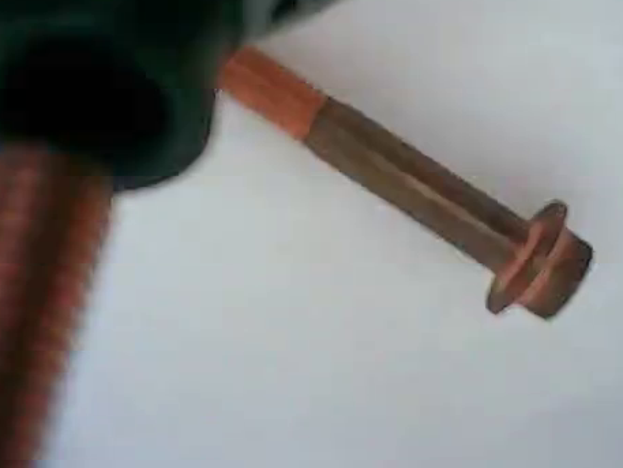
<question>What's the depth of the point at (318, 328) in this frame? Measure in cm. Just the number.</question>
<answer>17.3</answer>
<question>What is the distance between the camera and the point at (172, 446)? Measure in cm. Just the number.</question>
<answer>17.9</answer>
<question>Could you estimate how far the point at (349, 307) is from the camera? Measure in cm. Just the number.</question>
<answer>17.1</answer>
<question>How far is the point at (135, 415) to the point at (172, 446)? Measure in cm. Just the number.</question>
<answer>1.4</answer>
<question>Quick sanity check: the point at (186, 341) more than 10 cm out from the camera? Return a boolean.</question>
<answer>True</answer>
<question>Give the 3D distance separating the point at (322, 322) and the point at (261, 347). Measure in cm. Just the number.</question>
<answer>1.8</answer>
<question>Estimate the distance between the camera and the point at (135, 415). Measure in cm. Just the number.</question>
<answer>17.7</answer>
